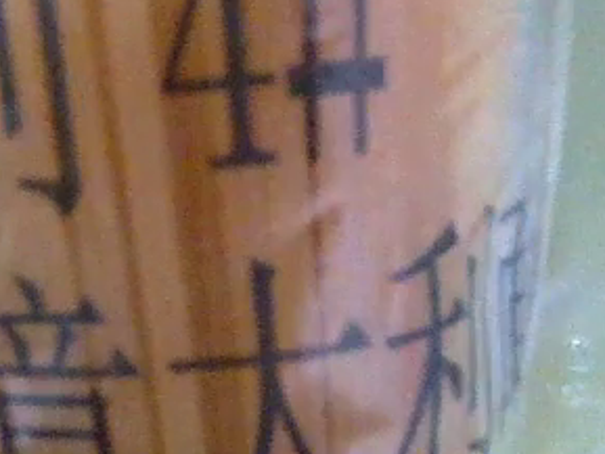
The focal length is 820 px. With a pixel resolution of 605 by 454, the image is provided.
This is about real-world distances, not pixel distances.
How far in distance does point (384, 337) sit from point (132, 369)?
0.017m

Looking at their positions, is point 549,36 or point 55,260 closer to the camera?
point 55,260

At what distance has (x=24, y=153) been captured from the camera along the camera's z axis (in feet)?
0.161

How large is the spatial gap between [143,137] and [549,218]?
0.050 metres

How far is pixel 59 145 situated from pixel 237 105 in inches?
0.44

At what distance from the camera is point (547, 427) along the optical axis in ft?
0.308

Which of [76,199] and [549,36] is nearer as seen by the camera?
[76,199]

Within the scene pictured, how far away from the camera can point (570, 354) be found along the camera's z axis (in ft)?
0.300

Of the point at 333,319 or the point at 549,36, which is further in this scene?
the point at 549,36

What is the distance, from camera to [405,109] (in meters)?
0.054

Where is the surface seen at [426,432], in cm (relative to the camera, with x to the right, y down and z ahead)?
(0.9, 1.4, 5.8)

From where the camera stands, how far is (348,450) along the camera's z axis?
55mm

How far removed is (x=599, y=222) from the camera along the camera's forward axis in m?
0.087

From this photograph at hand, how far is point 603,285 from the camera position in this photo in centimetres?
8.9

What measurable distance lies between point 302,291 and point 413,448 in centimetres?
1.5

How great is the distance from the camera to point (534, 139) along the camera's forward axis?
0.263ft

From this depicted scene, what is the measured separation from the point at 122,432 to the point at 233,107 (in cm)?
2.2

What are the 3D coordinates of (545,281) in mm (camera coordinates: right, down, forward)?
(25, 6, 89)

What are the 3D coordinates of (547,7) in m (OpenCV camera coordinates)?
(0.022, -0.020, 0.078)

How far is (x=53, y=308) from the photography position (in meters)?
0.050
